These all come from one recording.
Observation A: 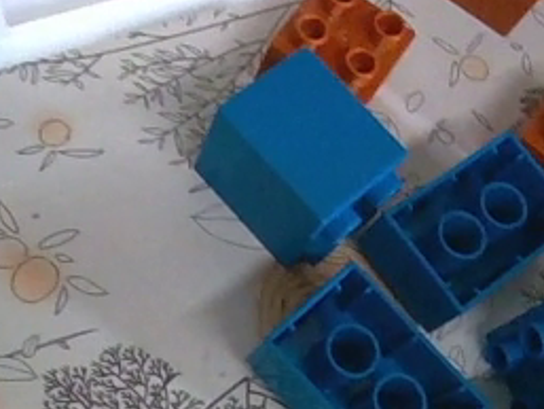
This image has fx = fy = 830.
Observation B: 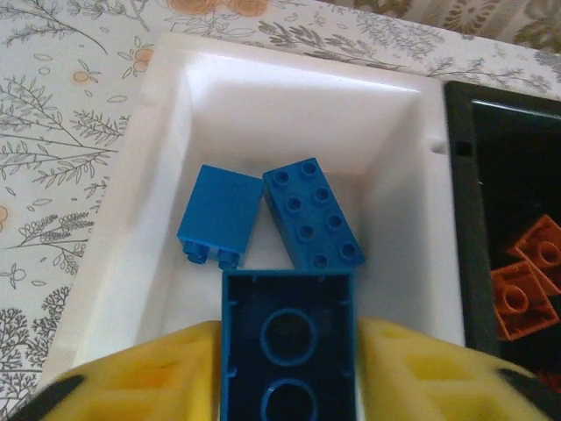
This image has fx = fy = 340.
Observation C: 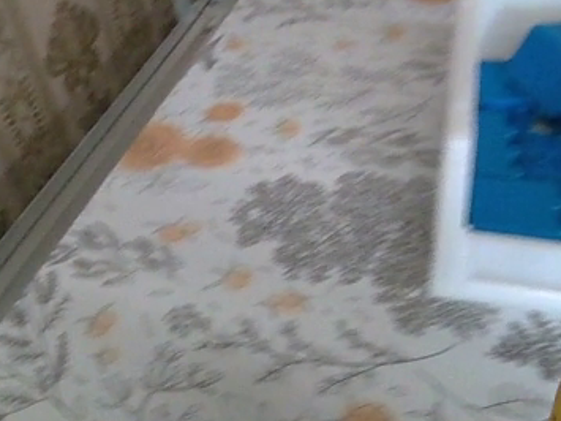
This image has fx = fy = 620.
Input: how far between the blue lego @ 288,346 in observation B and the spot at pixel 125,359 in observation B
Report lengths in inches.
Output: 1.4
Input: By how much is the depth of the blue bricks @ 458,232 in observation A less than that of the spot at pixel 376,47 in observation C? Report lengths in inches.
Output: 8.6
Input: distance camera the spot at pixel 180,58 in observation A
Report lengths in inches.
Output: 9.6
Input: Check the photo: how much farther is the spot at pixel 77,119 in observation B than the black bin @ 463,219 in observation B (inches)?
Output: 3.3
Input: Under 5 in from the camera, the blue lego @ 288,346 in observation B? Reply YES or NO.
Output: YES
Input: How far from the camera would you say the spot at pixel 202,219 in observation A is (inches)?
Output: 8.8
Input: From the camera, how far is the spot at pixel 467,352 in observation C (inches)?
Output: 10.8
